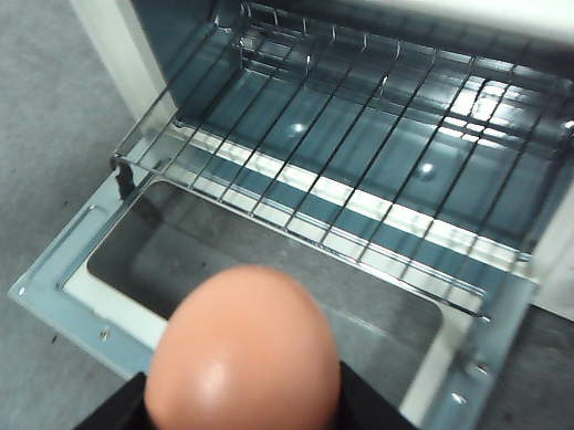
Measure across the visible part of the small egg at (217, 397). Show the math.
Actual span ~ 3.9 cm
Edge pixels: (144, 397), (338, 397)
Span in the image = 338 - 144 = 194 px
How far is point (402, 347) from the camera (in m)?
0.314
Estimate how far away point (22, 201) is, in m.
0.442
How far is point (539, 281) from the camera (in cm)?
26.9
